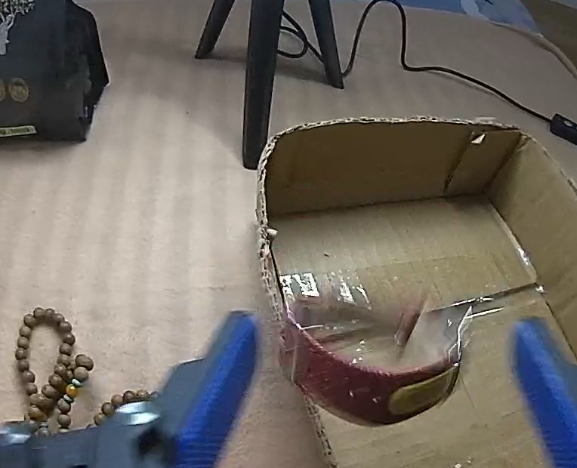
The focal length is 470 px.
Between the spot at x=17, y=13 and the spot at x=433, y=47, which is nearer the lens?
the spot at x=17, y=13
Taking 35 cm as the threshold, is the spot at x=223, y=260 beyond it from the camera?
no
Who is nearer to the camera, the spot at x=553, y=26 or the spot at x=563, y=104?
the spot at x=563, y=104
What distance separates the spot at x=176, y=352 from the camera (centimetres)?
21.9 cm
Determine whether the spot at x=465, y=205 is located at a distance greater than 12 cm from the camera.
yes
Report the point-to-point distance between the spot at x=223, y=260 and the spot at x=433, y=47. I need it in centimetres.
31.9 cm
